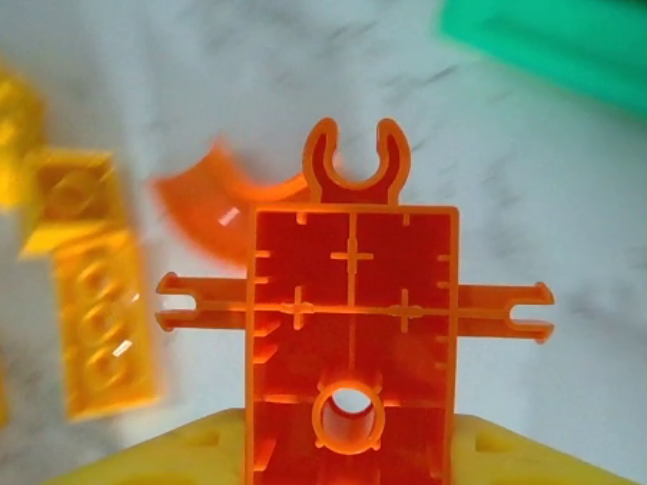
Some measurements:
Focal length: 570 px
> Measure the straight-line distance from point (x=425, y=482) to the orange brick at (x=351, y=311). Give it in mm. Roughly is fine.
26
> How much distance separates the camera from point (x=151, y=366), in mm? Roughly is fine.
205
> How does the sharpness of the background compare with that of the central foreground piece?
The background is blurrier.
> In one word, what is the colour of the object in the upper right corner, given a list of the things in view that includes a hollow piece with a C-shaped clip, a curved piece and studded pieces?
Green
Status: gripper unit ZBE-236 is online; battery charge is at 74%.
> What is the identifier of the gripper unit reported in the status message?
The gripper unit's identifier is ZBE-236.
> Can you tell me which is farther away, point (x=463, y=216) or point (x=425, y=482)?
point (x=463, y=216)
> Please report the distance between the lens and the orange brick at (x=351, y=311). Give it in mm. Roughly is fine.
80
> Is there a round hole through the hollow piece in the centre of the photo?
Yes, there is.
